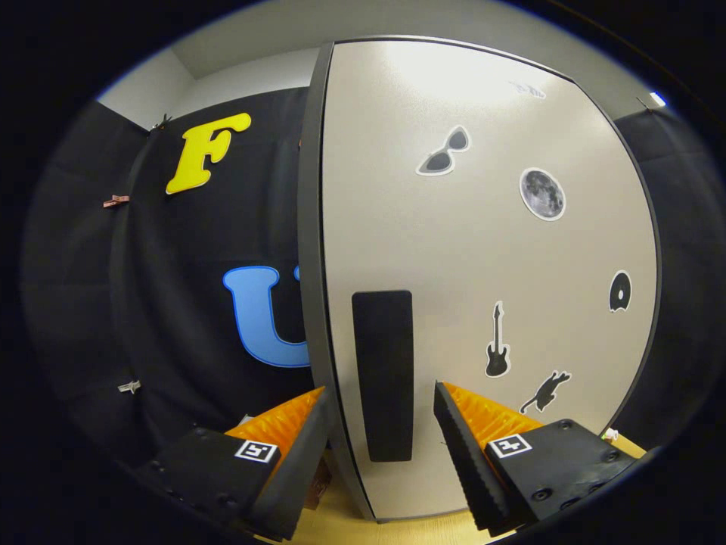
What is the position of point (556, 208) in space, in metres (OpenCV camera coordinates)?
(0.140, -0.057, 0.135)

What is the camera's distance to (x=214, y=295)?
57.7cm

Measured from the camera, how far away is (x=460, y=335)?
0.467 feet

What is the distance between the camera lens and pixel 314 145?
15.0cm

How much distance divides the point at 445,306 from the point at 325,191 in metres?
0.111

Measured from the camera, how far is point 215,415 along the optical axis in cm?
55.3

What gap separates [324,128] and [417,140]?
0.068m

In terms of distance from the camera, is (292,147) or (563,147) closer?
(563,147)

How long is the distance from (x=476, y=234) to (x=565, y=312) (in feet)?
0.326

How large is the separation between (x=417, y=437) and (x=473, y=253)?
6.20 inches

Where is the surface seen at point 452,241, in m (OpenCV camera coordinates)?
(0.054, -0.022, 0.143)

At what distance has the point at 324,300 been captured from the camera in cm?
14.9

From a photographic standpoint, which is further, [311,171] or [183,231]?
[183,231]

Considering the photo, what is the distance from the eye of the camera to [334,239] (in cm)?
14.9

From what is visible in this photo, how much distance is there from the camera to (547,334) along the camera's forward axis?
0.137 m

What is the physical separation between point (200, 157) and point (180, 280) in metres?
0.425

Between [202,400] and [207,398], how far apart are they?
2.9 cm

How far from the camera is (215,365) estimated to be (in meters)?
0.568

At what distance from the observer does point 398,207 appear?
0.146 m

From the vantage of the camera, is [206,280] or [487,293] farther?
[206,280]

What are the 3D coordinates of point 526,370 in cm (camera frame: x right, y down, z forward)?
(11.8, 8.2, 13.8)
